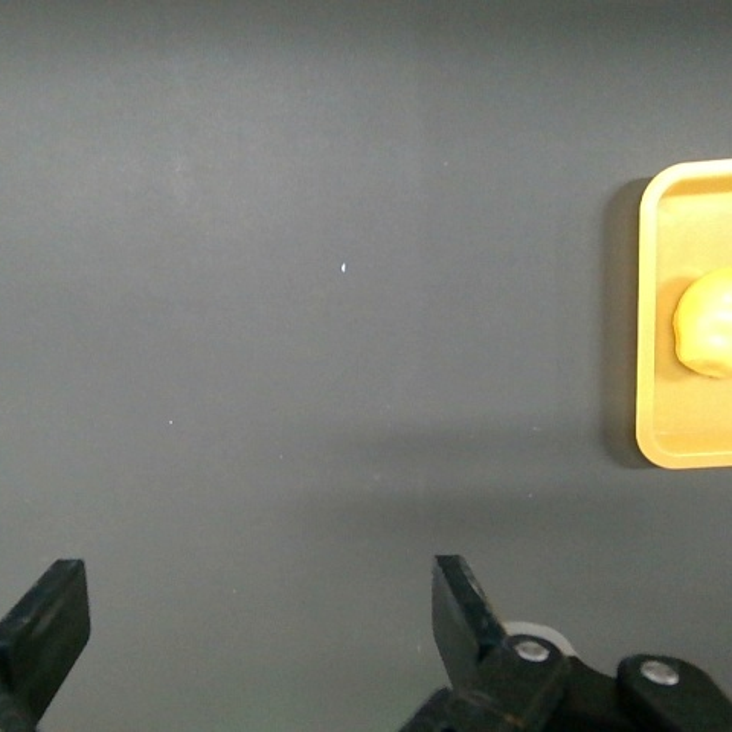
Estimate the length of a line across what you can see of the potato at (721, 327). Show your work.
Physical size ≈ 9.2 cm
Opposite edges: (721, 267), (721, 377)
Apparent size = 377 - 267 = 110 px
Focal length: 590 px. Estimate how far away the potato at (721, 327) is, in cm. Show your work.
Distance from the camera = focal length × physical size / apparent size = 590 × 9.2 / 110 = 49.3 cm
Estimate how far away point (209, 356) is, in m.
0.555
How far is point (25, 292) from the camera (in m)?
0.553
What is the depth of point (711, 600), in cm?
56.9
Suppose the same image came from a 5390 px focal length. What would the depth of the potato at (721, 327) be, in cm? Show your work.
Distance from the camera = focal length × physical size / apparent size = 5390 × 9.2 / 110 = 450.8 cm
